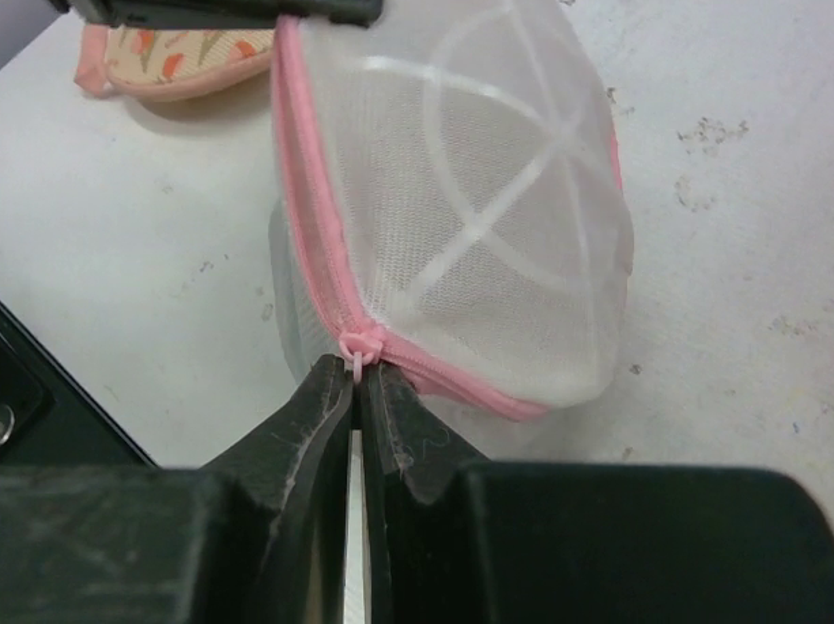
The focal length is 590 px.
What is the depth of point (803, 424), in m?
0.267
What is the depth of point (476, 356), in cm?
15.6
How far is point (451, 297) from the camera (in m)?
0.154
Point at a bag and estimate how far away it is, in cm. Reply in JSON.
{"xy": [453, 223], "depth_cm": 15.8}
